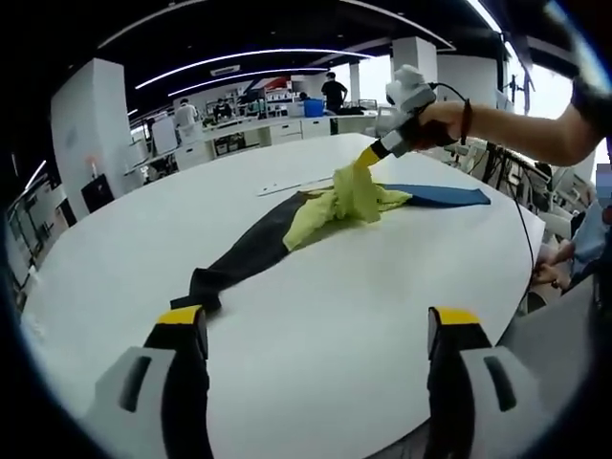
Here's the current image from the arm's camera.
farther one between the spot at [374, 103] and the spot at [298, 337]	the spot at [374, 103]
estimated depth of the spot at [330, 182]	0.589 m
straight-line distance the spot at [266, 112] to the spot at [330, 182]	4.929 m
